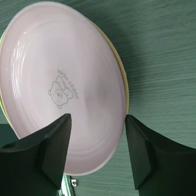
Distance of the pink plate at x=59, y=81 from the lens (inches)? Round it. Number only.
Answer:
8
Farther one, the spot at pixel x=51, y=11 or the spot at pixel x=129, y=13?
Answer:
spot at pixel x=129, y=13
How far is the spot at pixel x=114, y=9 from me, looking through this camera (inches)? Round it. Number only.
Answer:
7
